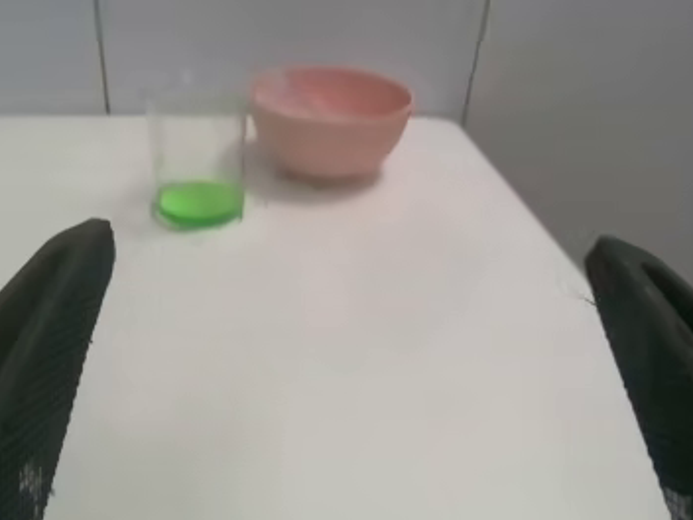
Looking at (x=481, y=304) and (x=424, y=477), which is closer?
(x=424, y=477)

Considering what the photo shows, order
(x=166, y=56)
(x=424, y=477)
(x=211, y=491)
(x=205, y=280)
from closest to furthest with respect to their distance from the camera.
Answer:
(x=211, y=491) → (x=424, y=477) → (x=205, y=280) → (x=166, y=56)

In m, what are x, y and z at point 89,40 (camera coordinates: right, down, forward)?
(-0.262, -0.223, 0.635)

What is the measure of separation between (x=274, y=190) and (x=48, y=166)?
211 mm

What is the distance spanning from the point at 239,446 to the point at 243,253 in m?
0.184

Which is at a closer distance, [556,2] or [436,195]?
[436,195]

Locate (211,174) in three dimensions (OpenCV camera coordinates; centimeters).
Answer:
(-10.2, -6.4, 47.8)

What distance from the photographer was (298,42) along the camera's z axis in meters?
0.675

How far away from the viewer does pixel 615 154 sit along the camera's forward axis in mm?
824

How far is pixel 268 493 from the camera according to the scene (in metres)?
0.299

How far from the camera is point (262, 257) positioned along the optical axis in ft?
1.548

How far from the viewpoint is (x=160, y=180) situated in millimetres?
482

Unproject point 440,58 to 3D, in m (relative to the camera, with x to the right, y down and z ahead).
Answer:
(0.100, -0.220, 0.714)

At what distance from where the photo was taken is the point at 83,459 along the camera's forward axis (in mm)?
303

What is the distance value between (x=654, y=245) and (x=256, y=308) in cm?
69.7

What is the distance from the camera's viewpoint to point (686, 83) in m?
0.785

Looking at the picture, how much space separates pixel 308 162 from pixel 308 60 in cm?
19.4

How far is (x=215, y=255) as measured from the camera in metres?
0.468

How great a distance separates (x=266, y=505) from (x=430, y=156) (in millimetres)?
438

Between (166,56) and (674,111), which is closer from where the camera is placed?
(166,56)

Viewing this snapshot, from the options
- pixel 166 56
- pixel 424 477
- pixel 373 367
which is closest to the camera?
pixel 424 477

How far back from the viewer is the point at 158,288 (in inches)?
16.78

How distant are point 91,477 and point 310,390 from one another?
124mm
